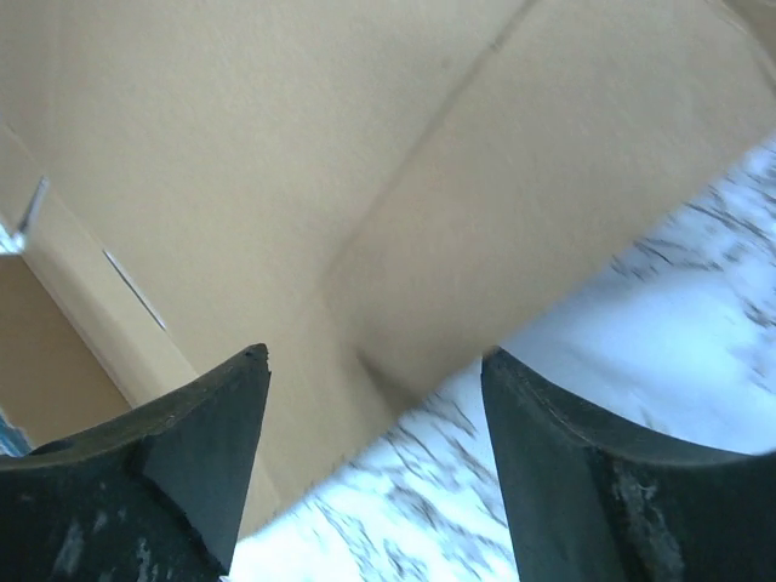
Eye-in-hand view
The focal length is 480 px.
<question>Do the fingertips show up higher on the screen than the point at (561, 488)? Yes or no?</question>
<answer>Yes</answer>
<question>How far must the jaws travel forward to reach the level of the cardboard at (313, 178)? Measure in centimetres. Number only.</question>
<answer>8.0</answer>
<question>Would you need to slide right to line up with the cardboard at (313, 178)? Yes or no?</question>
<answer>No</answer>
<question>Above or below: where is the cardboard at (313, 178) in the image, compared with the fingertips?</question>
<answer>Above</answer>
